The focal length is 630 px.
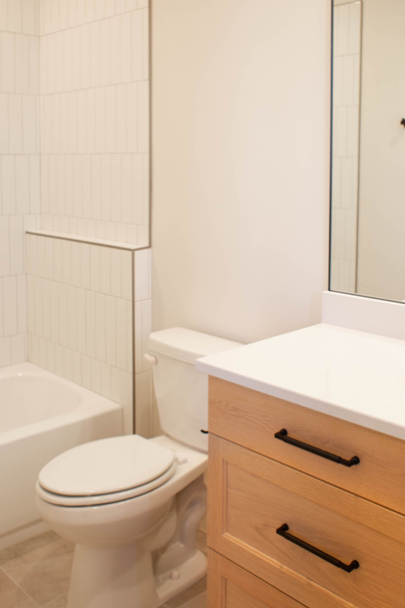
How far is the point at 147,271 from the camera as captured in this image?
245 centimetres

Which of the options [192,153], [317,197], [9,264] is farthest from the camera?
[9,264]

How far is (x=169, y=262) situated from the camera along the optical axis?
2.38 m

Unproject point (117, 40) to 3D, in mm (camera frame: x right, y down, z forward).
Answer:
(-332, -1032, 2432)

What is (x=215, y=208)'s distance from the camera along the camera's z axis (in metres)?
2.17

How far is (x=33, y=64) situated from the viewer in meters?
2.85

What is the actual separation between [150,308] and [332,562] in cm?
142

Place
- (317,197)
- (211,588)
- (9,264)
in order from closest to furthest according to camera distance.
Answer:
(211,588)
(317,197)
(9,264)

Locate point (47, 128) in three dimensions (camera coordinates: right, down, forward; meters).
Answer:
(-0.71, -0.80, 2.86)

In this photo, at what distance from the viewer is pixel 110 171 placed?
8.37 feet

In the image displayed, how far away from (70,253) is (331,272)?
1.27 metres

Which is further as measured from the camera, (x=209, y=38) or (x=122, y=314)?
(x=122, y=314)

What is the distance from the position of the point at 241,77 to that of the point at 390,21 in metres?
0.55

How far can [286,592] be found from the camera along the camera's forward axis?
1.37 metres

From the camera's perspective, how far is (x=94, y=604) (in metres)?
1.88

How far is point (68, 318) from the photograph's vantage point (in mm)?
2743

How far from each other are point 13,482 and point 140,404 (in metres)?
0.55

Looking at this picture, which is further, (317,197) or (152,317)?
(152,317)

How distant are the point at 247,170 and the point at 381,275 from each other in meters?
0.60

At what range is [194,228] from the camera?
2260 millimetres

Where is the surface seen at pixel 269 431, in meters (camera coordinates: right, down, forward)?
(0.14, 0.27, 1.36)

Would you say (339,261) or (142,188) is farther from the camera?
(142,188)

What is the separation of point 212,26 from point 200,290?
0.90m
